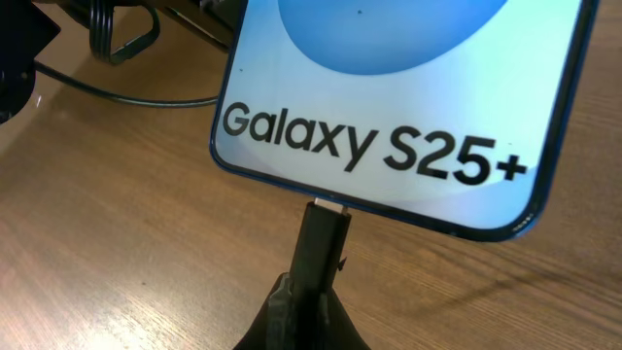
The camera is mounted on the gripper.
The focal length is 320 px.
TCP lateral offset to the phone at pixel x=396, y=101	Right: 0.018 m.
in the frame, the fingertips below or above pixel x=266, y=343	Above.
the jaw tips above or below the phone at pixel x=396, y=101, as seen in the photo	Below.
